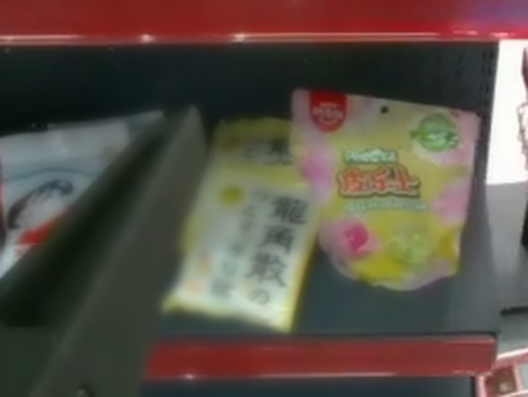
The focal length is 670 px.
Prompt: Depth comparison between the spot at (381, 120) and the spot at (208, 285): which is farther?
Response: The spot at (208, 285).

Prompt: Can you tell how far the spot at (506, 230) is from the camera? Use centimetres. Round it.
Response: ~127cm.

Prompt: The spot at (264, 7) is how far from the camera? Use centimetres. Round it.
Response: ~36cm.

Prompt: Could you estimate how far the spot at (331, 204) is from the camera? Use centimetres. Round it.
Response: ~64cm.

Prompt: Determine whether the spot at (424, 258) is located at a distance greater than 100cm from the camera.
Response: Nope.

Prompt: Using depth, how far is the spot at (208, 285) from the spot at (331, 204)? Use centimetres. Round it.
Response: ~15cm.

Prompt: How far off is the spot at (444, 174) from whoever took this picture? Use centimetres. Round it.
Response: ~58cm.

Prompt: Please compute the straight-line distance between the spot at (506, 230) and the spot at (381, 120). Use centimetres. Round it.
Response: ~78cm.

